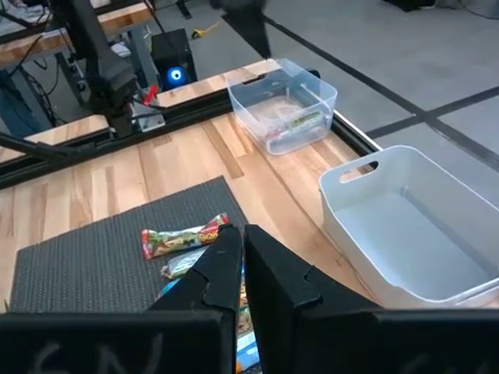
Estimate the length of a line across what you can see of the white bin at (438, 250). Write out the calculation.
Physical size ≈ 16.3 cm
Opposite edges: (375, 294), (458, 181)
Size in the image = √((458 - 375)² + (294 - 181)²) = 140 px
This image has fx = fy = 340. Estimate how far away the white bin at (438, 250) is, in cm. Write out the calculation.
Depth = focal length · physical size / size in the image = 340 · 16.3 / 140 = 39.6 cm
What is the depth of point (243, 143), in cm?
64.1
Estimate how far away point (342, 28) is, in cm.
302.6
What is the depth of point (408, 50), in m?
2.523
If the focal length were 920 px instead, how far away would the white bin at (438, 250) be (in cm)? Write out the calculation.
Depth = focal length · physical size / size in the image = 920 · 16.3 / 140 = 107.1 cm
